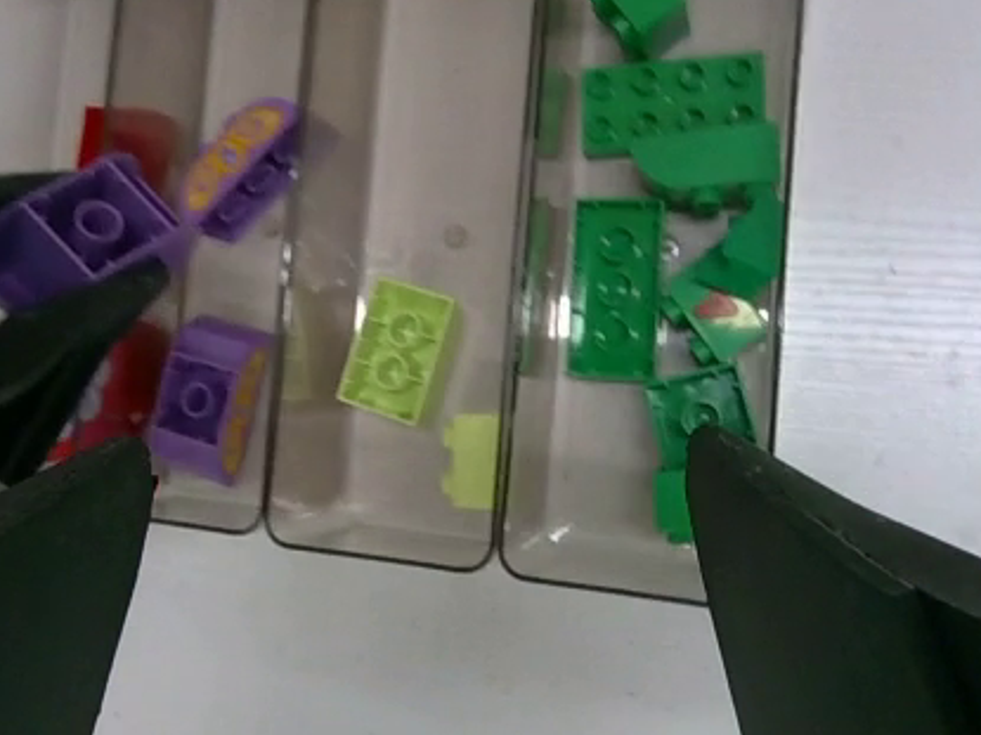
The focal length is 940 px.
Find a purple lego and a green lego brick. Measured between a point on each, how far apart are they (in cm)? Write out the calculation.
Purple lego: pixel (95, 223), depth: about 27.6 cm
Green lego brick: pixel (620, 230), depth: about 32.8 cm
Difference in the image plane: about 16.5 cm
Depth difference = 32.8 - 27.6 = 5.2 cm
Distance = sqrt(difference in the image plane^2 + depth difference^2) = sqrt(16.5^2 + 5.2^2) = 17.3 cm
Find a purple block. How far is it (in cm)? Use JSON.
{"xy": [242, 171], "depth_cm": 33.9}
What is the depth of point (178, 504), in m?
0.384
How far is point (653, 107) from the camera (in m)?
0.327
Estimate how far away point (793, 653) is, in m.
0.103
